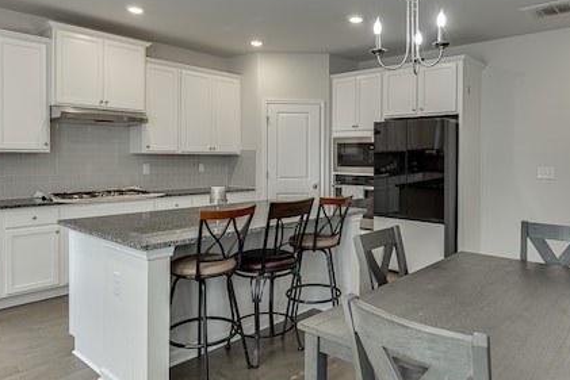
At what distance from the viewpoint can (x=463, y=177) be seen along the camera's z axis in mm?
4391

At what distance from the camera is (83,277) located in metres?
2.92

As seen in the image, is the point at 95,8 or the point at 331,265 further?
the point at 95,8

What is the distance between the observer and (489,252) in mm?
4780

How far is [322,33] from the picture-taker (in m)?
4.57

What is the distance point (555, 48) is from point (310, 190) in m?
3.17

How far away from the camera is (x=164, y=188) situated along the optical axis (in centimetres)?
554

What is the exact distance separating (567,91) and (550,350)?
3750 mm

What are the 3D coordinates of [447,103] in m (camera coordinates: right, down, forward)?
(1.68, -0.90, 4.37)

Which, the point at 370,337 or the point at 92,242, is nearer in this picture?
the point at 370,337

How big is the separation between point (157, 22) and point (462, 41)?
3.25 meters

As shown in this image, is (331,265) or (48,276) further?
(48,276)

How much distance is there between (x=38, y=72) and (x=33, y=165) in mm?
912

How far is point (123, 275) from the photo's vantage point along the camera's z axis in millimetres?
2490

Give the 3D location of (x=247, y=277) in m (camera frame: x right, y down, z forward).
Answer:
(-0.24, 0.58, 3.04)

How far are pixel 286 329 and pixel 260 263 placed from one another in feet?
2.57

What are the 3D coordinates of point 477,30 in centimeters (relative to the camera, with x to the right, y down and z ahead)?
(197, -164, 425)

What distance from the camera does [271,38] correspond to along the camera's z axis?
16.0ft

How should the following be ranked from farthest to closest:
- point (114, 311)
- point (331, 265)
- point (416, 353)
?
point (331, 265) → point (114, 311) → point (416, 353)

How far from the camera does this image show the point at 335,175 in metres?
5.55

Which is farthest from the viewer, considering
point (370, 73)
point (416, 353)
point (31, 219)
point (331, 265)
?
point (370, 73)

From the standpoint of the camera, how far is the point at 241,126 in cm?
581

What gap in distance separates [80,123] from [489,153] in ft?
14.4
